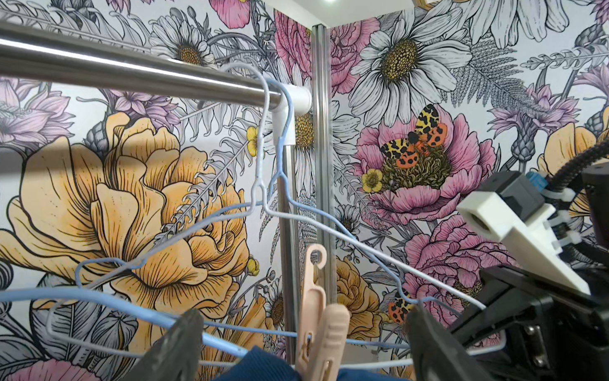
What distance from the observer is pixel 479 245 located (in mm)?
629

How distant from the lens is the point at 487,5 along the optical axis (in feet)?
1.803

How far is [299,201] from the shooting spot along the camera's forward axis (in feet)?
2.375

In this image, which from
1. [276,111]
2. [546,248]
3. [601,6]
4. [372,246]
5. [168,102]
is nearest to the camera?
[546,248]

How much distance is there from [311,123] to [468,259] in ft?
1.600

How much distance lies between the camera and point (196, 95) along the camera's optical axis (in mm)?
194

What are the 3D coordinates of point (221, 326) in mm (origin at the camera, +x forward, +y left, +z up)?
(512, 145, -220)

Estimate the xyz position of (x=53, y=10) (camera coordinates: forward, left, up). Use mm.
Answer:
(290, 270, 181)

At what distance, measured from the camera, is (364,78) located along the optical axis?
70.7cm

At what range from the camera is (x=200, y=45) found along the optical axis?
450mm

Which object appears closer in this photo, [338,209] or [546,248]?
[546,248]

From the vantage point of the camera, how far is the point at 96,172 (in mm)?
336

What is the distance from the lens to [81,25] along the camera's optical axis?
0.313 metres

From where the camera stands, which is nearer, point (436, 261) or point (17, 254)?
point (17, 254)

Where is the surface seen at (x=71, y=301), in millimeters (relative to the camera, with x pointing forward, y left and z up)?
(322, 257, -113)

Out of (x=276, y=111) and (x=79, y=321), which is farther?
(x=79, y=321)

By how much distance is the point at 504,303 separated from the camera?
21.3 cm

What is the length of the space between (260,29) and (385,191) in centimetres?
46.6

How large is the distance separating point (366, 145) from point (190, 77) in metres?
0.601

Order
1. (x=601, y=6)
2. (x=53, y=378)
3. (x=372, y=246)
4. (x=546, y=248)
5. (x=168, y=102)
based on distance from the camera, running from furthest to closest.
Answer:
(x=372, y=246) → (x=601, y=6) → (x=168, y=102) → (x=53, y=378) → (x=546, y=248)

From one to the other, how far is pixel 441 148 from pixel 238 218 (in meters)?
0.476

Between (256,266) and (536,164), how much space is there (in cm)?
60.1

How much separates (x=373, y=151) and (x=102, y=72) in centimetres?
64.9
